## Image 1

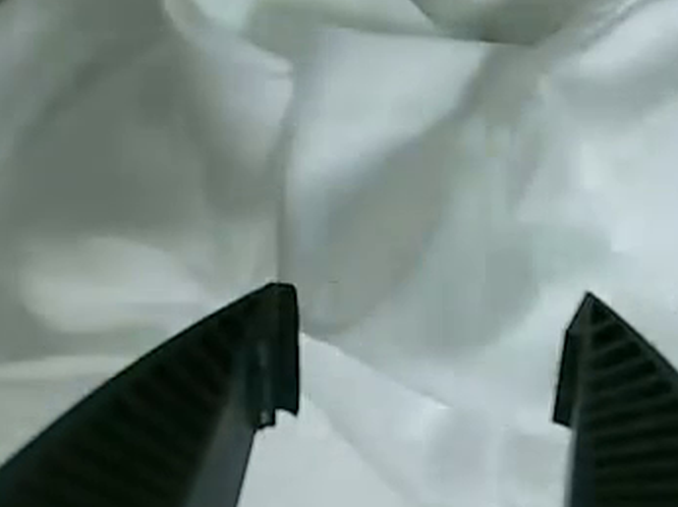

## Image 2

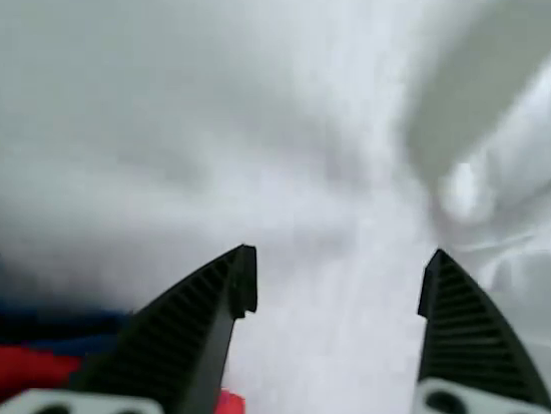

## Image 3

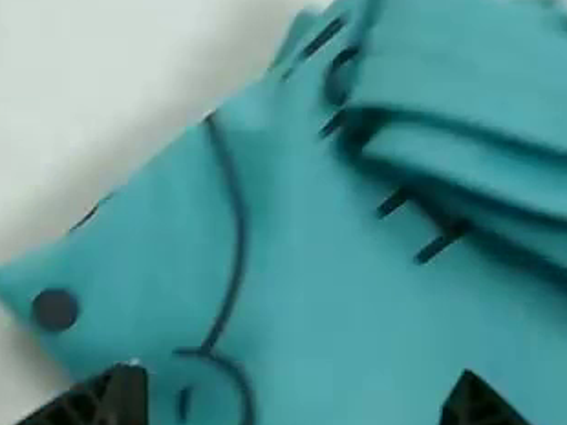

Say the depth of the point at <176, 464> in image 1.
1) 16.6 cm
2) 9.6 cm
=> 2
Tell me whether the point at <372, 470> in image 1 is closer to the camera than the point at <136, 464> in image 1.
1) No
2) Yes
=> 1
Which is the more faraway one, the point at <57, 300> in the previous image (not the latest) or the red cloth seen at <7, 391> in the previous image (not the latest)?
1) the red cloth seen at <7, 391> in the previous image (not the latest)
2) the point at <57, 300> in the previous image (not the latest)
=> 2
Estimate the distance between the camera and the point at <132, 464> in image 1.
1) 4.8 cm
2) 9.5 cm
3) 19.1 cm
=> 2
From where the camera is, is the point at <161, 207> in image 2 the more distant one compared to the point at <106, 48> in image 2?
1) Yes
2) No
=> 1
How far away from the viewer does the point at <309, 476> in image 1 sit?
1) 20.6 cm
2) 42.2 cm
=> 1
